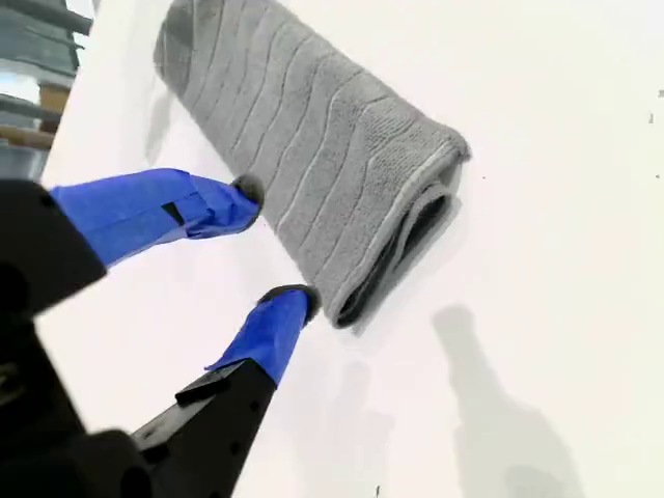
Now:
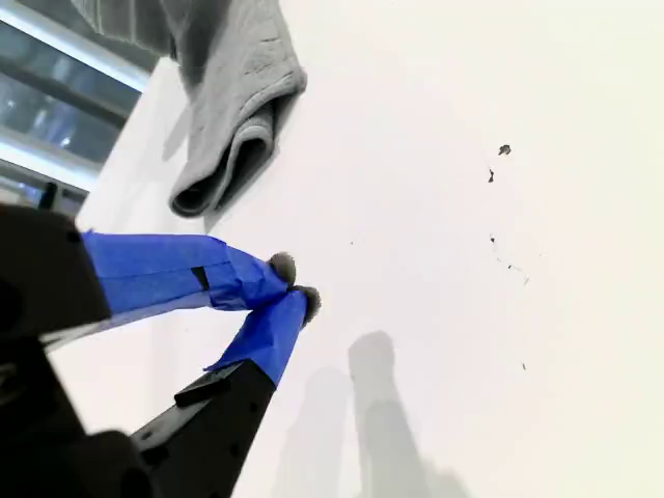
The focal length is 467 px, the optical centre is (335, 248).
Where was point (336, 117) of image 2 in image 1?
[454, 59]
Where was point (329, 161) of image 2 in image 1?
[454, 106]
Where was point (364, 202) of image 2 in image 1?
[510, 151]
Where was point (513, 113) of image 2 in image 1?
out of view
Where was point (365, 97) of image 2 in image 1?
[490, 39]
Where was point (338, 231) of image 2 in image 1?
[481, 178]
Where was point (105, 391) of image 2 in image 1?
[213, 321]
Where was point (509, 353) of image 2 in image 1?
out of view
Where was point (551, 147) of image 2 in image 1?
out of view
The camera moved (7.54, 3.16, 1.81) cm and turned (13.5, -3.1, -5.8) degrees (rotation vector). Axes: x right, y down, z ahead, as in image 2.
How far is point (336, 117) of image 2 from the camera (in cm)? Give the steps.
In image 1: (454, 59)
Lens distortion: small
With the camera's turn undone = (454, 59) rotated by (-13.5, 3.1, 5.8) degrees = (486, 189)
Shift in x = 486 - 336 = 150 px
Pixels from centre = 486 - 335 = 151 px
Depth = (focal length * move right - pixels from centre * move ahead) / shift = (467 * 7.54 - 151 * 1.81) / 150 = (3521.18 - 273.31) / 150 = 3247.87 / 150 = 21.7 cm
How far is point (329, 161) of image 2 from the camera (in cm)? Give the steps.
In image 1: (454, 106)
Lens distortion: small
With the camera's turn undone = (454, 106) rotated by (-13.5, 3.1, 5.8) degrees = (484, 232)
Shift in x = 484 - 329 = 155 px
Pixels from centre = 484 - 335 = 149 px
Depth = (focal length * move right - pixels from centre * move ahead) / shift = (467 * 7.54 - 149 * 1.81) / 155 = (3521.18 - 269.69) / 155 = 3251.49 / 155 = 21.0 cm
